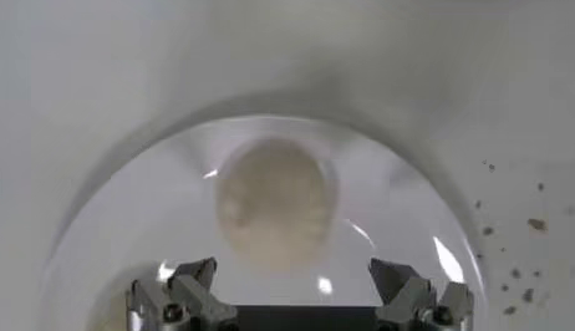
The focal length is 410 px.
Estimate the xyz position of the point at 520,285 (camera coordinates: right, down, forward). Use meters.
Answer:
(0.184, 0.095, 0.325)

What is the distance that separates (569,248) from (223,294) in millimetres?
276

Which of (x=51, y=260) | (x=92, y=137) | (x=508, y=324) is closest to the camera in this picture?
(x=51, y=260)

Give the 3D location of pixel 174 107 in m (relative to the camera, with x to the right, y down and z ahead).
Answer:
(-0.084, -0.043, 0.300)

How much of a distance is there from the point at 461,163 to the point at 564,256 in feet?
0.373

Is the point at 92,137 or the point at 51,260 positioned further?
the point at 92,137

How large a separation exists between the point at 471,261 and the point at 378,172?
96 mm

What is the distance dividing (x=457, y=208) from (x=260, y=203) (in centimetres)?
15.4

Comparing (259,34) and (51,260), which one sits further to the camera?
(259,34)

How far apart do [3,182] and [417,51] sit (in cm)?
32.5

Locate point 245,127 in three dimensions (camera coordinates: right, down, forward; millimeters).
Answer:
(-29, -26, 283)

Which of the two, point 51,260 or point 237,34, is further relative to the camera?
point 237,34

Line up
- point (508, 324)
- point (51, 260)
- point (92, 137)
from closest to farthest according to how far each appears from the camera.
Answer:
point (51, 260) < point (92, 137) < point (508, 324)

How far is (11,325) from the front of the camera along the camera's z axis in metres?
0.284

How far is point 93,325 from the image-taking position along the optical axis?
0.920 ft

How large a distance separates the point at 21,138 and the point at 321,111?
22.1cm

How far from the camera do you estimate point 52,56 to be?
29.2 centimetres

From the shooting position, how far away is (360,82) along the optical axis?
1.036 feet

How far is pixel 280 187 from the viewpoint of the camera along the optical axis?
29.6 cm

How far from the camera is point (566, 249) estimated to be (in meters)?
0.329

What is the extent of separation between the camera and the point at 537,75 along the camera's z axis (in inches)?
13.04

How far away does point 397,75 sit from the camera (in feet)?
1.047

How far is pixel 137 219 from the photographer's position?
0.928 feet
